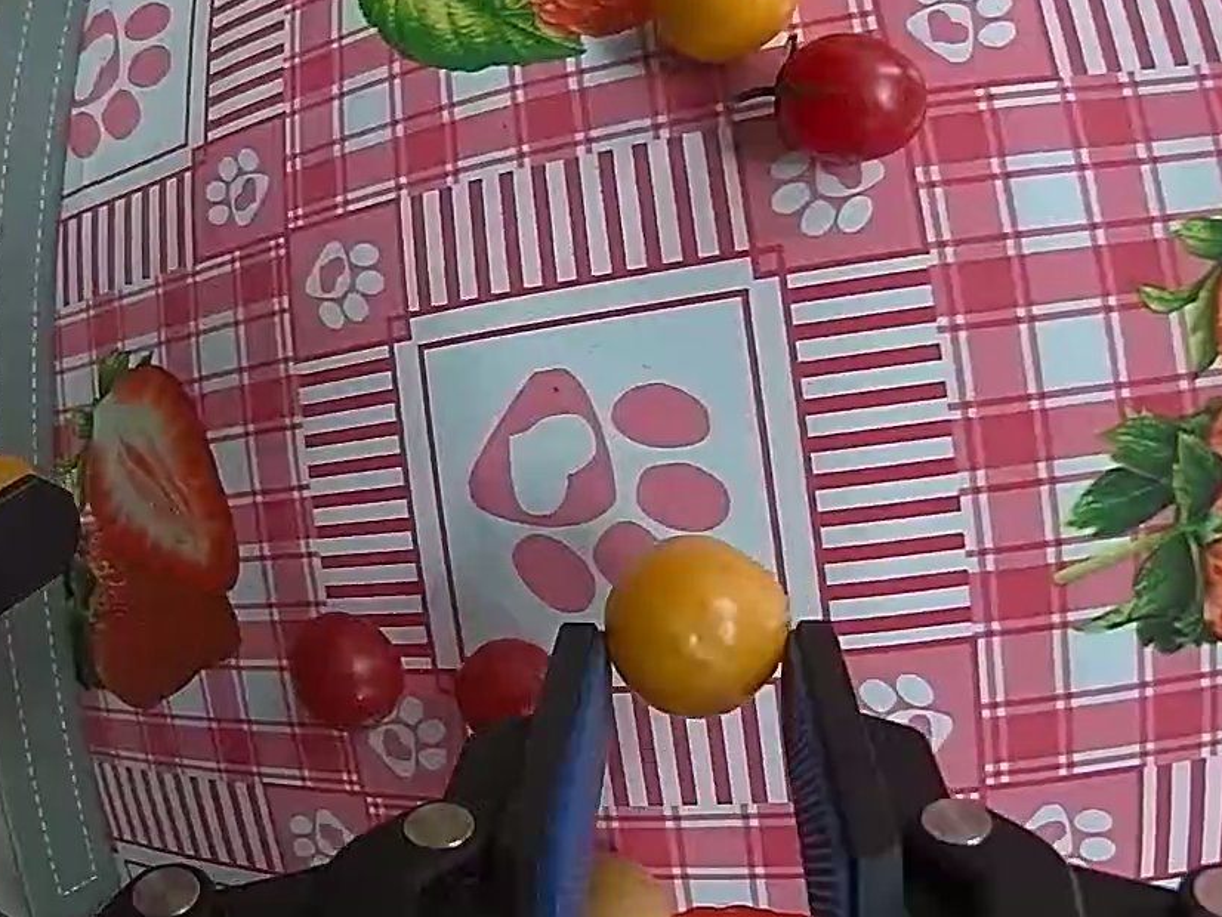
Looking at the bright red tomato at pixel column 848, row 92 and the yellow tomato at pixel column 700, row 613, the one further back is the bright red tomato.
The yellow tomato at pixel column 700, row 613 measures 2.3 cm across.
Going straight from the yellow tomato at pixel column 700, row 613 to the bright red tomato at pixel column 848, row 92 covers 8.3 cm.
